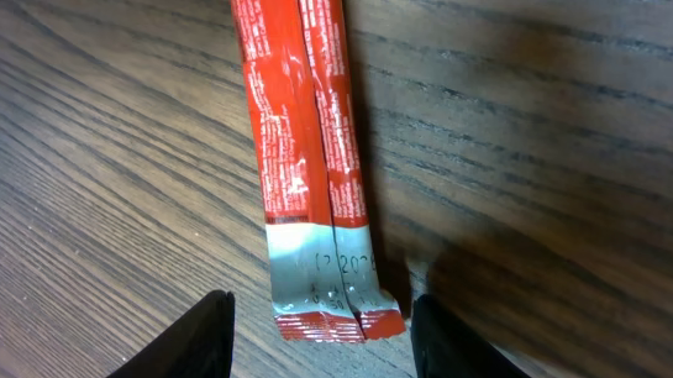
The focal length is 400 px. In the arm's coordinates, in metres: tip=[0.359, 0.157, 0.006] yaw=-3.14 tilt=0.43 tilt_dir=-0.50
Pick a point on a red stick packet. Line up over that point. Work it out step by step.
Red stick packet: at (331, 304)
Spot straight below the gripper: (328, 309)
Gap right in the picture ≈ 0.001 m
Gap up in the picture ≈ 0.002 m
Picture right, in the arm's axes = (cos(yaw), sin(yaw)) = (cos(-3.14), sin(-3.14)) = (-1.000, -0.002)
Picture up, in the arm's axes = (-sin(yaw), cos(yaw)) = (0.002, -1.000)
Move = gap right × picture right + gap up × picture up = 0.001 × (-1.000, -0.002) + 0.002 × (0.002, -1.000) = (-0.001, -0.002) m
New position = tip + move = (0.359, 0.157) + (-0.001, -0.002) = (0.358, 0.155) m
Length of the move = √((-0.001)² + (-0.002)²) = 0.002 m
Lined up already (within 0.02 m)? 0.002 < 0.02, so yes
